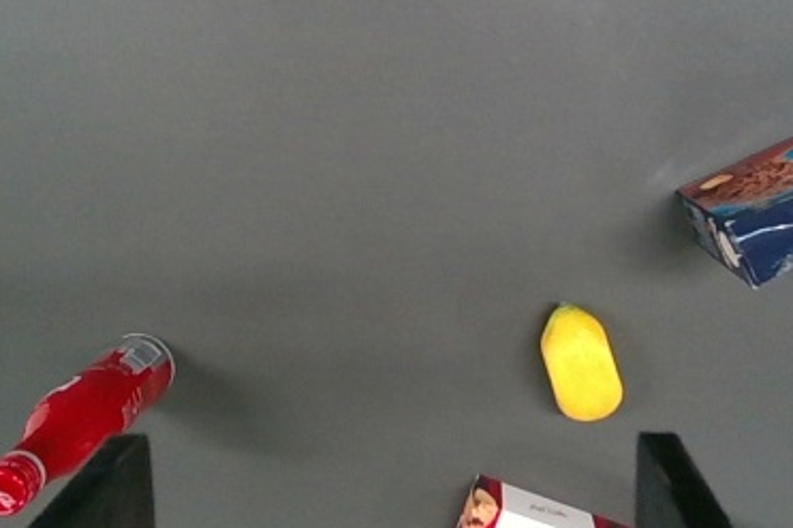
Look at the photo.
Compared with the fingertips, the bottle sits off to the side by 20.6 cm to the left.
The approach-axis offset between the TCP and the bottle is 35.1 cm.
